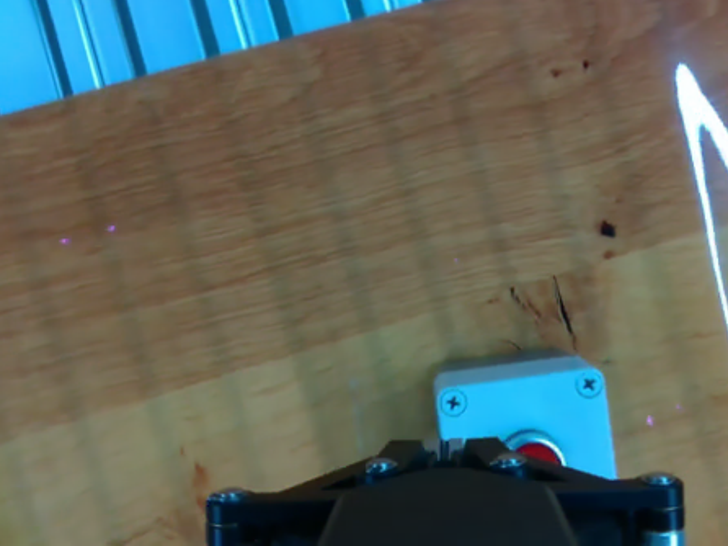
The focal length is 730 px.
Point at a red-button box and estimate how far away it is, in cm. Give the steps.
Position in the image: (518, 419)
Endpoints: (434, 380), (609, 420)
Apparent size = √((609 − 434)² + (420 − 380)²) = 180 px
Physical size ≈ 8.0 cm
Distance = focal length × physical size ÷ apparent size = 730 × 8.0 ÷ 180 = 32.4 cm
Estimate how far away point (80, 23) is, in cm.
39.6
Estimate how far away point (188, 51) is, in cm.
39.9
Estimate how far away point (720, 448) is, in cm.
41.2
